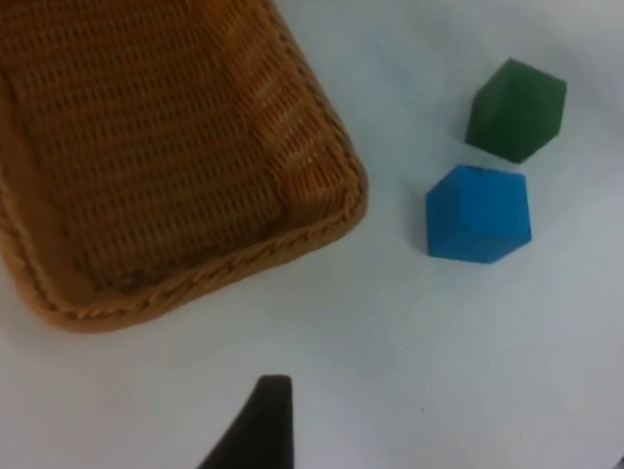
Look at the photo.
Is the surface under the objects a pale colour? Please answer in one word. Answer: Yes
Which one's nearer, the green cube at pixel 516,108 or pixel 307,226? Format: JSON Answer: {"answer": "pixel 307,226"}
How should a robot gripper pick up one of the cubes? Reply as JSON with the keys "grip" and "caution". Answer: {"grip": "close the jaws on two opposite side faces", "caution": "line up with the faces so the cube doesn't twist, and avoid bumping the other cube"}
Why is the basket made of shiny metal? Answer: The basket isn't shiny metal; it looks like brown woven wicker.
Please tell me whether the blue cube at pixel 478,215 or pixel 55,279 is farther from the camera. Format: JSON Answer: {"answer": "blue cube at pixel 478,215"}
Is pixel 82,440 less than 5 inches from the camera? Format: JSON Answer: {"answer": false}
